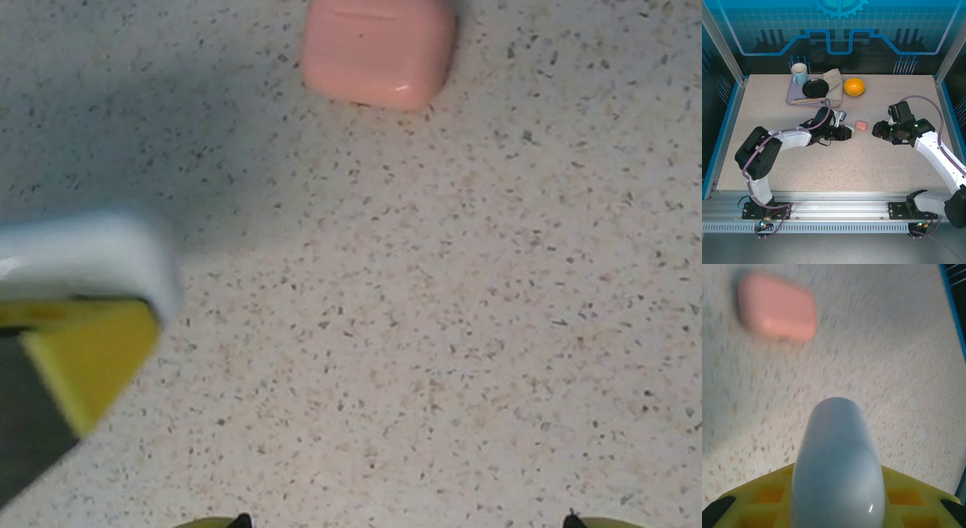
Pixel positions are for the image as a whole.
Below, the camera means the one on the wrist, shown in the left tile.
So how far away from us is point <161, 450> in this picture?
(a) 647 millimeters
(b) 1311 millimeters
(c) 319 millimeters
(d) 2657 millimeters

c

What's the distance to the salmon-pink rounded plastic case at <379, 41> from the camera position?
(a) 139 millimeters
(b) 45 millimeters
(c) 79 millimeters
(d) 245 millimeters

d

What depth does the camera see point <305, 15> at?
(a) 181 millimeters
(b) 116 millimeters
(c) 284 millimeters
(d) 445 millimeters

c

